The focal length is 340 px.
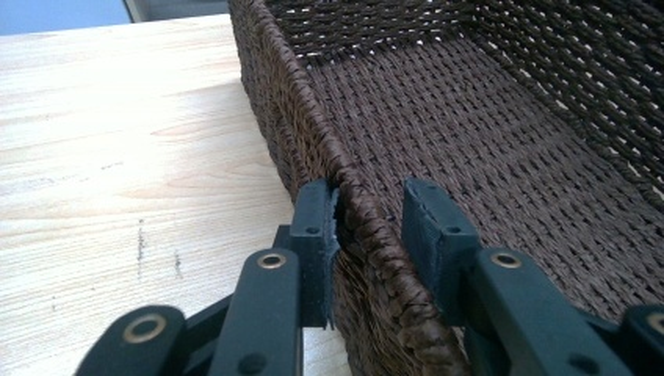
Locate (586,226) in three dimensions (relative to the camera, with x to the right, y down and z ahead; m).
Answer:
(0.165, 0.025, 0.219)

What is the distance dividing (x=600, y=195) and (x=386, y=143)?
0.15 m

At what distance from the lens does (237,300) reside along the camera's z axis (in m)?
0.06

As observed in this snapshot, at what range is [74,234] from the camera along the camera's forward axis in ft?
0.68

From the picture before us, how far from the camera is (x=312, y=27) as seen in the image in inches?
11.43

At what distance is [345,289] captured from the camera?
12.0cm

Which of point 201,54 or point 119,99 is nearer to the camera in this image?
point 119,99

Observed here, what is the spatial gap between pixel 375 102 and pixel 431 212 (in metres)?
0.22

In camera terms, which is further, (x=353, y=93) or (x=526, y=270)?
(x=353, y=93)

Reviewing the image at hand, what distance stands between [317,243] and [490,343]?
0.04m

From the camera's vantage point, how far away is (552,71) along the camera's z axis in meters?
0.29

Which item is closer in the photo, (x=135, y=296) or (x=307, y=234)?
(x=307, y=234)

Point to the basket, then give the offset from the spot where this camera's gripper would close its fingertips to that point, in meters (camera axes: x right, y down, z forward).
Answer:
(470,133), offset (0.100, -0.050, 0.155)

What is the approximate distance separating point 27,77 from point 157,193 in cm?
19.2

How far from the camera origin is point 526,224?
0.22 m

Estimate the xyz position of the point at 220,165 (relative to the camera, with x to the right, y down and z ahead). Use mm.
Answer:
(-82, -17, 249)

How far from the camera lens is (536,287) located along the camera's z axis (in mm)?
61

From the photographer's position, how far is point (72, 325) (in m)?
0.18
